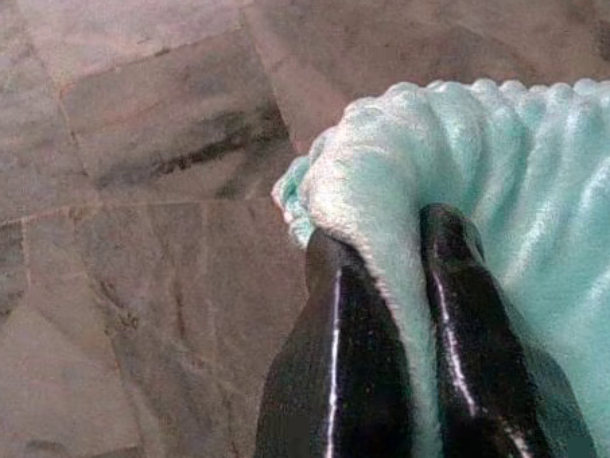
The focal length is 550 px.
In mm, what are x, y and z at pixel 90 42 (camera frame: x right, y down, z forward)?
(-286, -251, 753)

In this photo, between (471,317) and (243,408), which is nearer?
(471,317)

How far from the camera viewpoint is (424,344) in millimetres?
65

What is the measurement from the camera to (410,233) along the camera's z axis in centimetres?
7.8

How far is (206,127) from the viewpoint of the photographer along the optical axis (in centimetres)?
71.0

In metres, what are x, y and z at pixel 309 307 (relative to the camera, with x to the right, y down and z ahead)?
(0.001, 0.010, 0.072)

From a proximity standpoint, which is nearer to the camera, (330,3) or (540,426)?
(540,426)

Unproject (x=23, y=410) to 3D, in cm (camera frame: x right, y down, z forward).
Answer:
(-34.5, 22.3, 72.4)

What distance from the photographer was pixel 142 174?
72.0cm

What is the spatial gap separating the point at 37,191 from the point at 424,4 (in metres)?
0.553

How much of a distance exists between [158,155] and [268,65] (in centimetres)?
18.2

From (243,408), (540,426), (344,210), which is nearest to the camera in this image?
(540,426)

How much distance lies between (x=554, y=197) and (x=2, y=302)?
0.770 m

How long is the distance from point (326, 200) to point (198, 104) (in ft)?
2.175

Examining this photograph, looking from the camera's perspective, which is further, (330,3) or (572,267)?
(330,3)

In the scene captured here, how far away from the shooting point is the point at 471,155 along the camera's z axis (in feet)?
0.359

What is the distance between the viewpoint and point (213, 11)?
721mm

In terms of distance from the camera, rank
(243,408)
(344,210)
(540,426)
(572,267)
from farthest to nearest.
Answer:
1. (243,408)
2. (572,267)
3. (344,210)
4. (540,426)

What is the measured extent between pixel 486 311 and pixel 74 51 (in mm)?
806

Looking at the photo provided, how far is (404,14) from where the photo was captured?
670 mm

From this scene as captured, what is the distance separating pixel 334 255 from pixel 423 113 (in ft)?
0.164

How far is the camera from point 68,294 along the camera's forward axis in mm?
725

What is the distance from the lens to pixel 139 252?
0.714 metres
